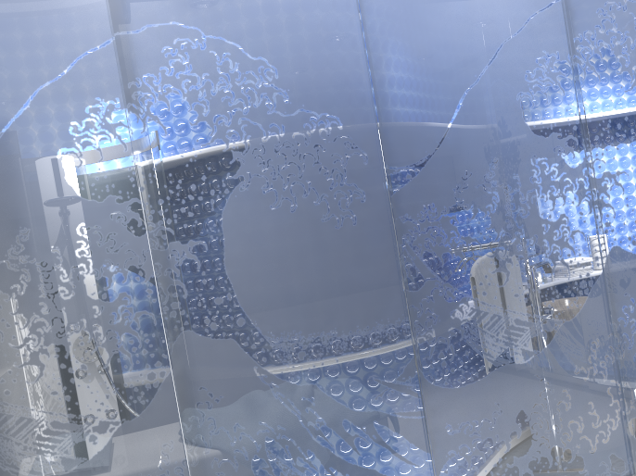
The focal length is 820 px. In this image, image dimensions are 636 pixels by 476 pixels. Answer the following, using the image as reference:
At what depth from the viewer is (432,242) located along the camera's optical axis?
3.73 meters

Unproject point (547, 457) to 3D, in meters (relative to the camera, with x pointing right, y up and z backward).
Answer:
(1.10, -1.05, -3.88)

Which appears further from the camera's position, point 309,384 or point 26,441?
point 309,384

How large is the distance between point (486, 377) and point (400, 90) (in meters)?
1.38

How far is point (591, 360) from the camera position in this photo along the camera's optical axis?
3.97m

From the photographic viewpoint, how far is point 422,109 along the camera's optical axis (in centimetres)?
374

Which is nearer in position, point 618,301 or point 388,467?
point 388,467

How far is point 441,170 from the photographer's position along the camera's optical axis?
3759 millimetres

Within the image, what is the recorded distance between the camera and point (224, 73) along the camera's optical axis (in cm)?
350

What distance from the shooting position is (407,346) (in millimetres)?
3705

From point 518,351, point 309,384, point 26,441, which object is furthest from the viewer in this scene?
point 518,351

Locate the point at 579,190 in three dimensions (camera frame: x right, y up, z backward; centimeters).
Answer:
(128, 23, -398)

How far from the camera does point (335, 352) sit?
360cm

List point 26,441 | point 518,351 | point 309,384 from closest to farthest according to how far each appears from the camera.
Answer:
point 26,441 → point 309,384 → point 518,351

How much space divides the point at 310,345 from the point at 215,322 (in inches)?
16.8

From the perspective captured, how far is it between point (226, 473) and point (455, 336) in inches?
46.7

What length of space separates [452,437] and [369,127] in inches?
57.7

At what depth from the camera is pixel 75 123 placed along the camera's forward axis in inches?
132

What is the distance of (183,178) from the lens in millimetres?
3435

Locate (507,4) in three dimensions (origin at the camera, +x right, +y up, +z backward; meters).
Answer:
(0.90, 1.11, -3.89)

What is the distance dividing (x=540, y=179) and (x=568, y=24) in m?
0.77

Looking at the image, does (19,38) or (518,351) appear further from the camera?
(518,351)

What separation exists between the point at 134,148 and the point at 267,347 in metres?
0.99
